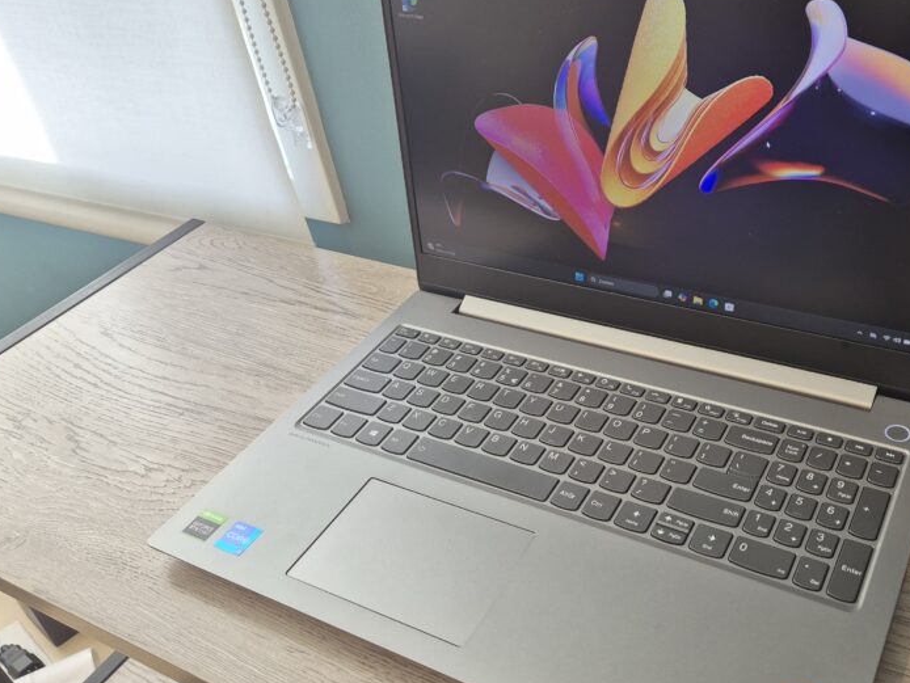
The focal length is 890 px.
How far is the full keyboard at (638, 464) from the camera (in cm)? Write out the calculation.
Edge pixels: (358, 363), (882, 534)
Real size ≈ 30.4 cm
Size in the image = sqrt((882 - 358)^2 + (534 - 363)^2) = 551 px
Depth = focal length * real size / size in the image = 890 * 30.4 / 551 = 49.1 cm
